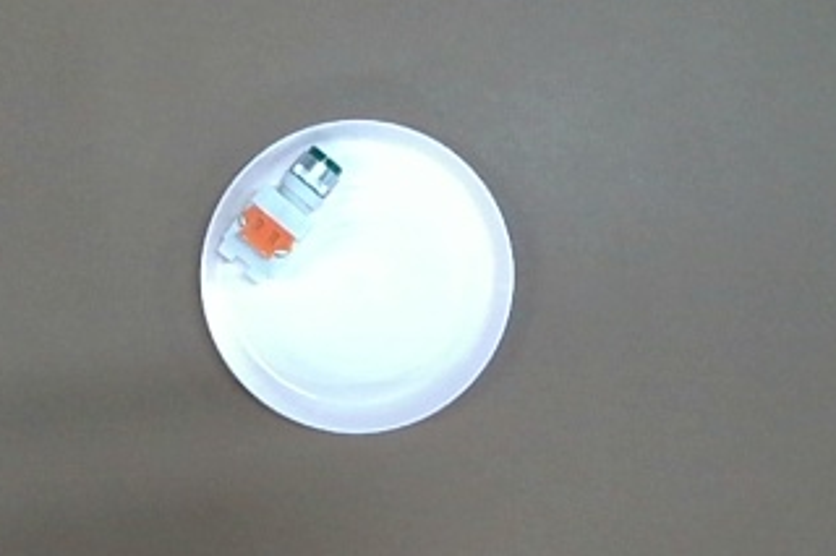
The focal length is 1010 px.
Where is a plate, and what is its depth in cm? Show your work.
Location: (377, 324)
Edges: (202, 276), (513, 276)
Span in pixels = 513 − 202 = 311 px
Physical span ≈ 18.4 cm
Distance from the camera = focal length × physical span ÷ span in pixels = 1010 × 18.4 ÷ 311 = 59.8 cm
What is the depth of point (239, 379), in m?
0.61
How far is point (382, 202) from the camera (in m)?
0.60
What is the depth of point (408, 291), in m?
0.61
